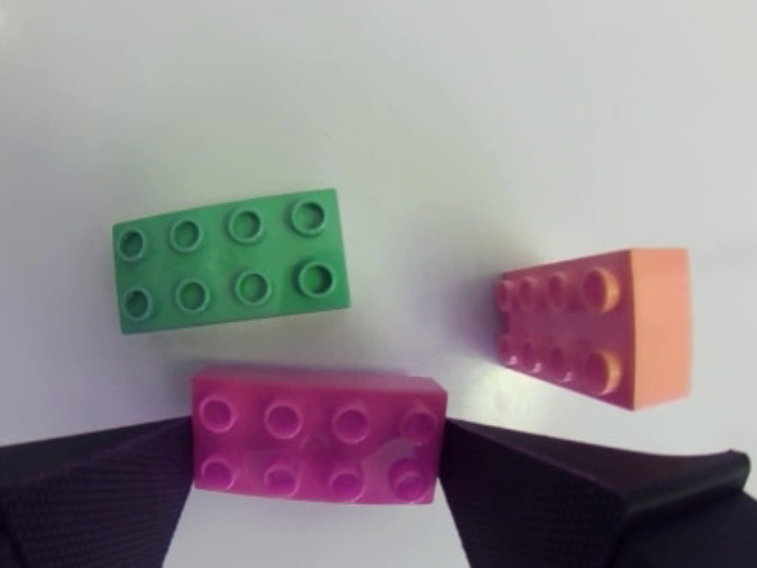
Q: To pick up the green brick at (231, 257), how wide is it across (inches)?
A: approx. 1.2 inches
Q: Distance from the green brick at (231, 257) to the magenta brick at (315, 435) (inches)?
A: approx. 2.0 inches
